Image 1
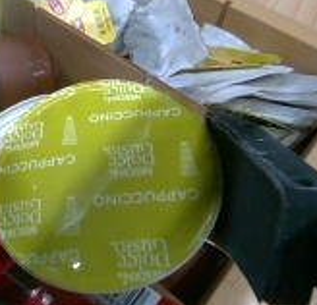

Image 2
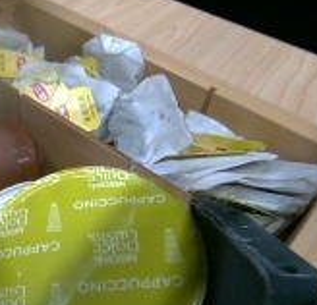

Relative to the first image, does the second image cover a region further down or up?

up

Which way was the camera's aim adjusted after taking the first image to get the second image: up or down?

up

